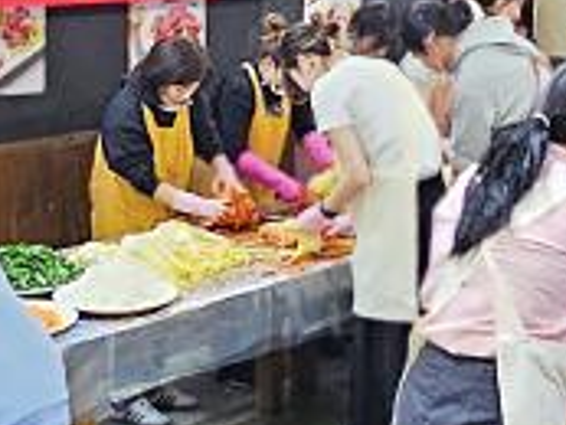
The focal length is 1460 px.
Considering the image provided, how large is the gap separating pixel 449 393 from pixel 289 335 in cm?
204

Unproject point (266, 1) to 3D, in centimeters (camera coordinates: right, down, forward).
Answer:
(-8, -110, 760)

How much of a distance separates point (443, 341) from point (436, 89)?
3397 millimetres

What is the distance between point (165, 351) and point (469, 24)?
7.53ft

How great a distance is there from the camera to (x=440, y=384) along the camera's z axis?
10.1 ft

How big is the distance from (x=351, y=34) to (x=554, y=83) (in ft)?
7.76

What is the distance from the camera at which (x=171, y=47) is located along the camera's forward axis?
524 cm

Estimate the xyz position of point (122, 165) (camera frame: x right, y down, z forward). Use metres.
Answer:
(-0.61, -0.18, 5.62)

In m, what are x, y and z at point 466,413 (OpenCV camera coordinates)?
(0.38, 0.41, 3.02)

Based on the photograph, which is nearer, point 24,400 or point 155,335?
point 24,400

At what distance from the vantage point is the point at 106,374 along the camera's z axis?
4.27 metres

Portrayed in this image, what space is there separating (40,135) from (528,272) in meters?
4.09

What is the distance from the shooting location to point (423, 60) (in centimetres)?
627

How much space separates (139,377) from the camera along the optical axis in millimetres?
4398

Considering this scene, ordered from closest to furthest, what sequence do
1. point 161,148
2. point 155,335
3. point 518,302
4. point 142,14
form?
point 518,302 → point 155,335 → point 161,148 → point 142,14

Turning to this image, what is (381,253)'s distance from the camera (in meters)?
5.05

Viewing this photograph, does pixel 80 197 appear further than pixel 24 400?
Yes

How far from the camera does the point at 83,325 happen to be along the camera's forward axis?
434cm

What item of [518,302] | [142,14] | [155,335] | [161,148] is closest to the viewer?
[518,302]

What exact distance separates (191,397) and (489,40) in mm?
2038

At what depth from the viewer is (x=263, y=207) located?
6.06 m

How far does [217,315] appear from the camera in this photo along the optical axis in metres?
4.70
